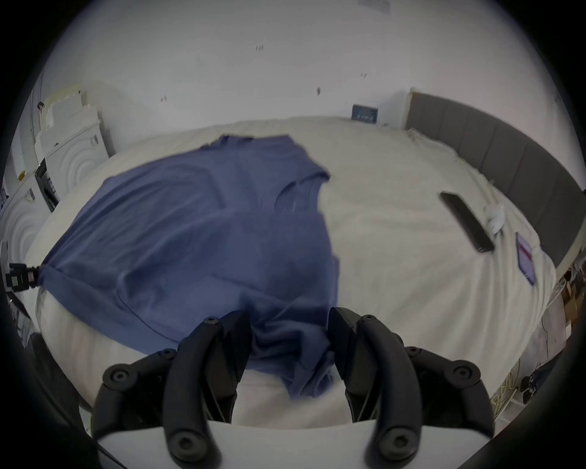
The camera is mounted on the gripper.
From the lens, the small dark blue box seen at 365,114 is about 88.5 centimeters away.
